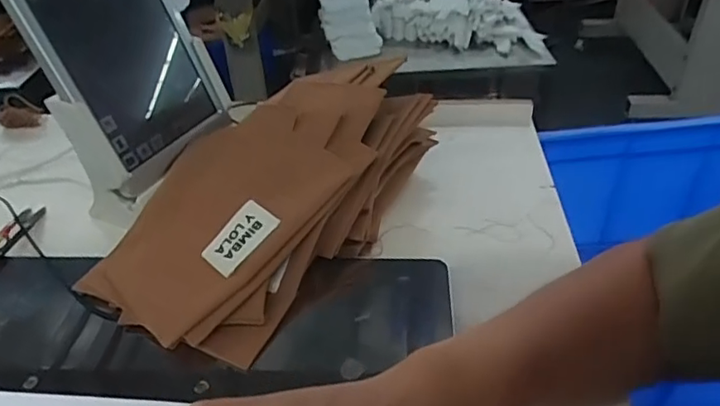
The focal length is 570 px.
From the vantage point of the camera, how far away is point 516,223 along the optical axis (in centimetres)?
52.5

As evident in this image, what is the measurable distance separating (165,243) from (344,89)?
7.85 inches

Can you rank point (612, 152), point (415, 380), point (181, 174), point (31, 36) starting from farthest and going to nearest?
1. point (612, 152)
2. point (181, 174)
3. point (31, 36)
4. point (415, 380)

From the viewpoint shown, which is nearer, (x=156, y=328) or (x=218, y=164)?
(x=156, y=328)

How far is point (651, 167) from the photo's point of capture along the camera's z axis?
2.481 feet

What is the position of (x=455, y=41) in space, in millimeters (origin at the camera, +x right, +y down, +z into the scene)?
(281, -475, 1675)

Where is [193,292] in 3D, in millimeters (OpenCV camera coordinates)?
(-122, 65, 419)

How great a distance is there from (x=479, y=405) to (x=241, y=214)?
246mm

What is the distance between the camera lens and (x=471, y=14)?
5.460ft

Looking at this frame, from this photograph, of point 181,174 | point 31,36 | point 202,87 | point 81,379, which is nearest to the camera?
point 81,379

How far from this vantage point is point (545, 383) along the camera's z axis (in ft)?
1.024

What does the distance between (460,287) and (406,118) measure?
0.513ft

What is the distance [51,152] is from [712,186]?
840mm

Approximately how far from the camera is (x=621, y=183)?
2.519ft

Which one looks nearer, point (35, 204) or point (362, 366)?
point (362, 366)

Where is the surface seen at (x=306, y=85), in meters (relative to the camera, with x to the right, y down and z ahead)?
(-0.049, -0.107, 0.524)

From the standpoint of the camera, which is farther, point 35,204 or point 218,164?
point 35,204

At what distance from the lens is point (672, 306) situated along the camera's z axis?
32.6 centimetres

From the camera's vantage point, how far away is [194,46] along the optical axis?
0.572 meters

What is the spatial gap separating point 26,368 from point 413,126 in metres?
0.359

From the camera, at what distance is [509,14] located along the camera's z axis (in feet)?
5.599

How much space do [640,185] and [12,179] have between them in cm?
77.2

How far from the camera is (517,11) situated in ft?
5.689
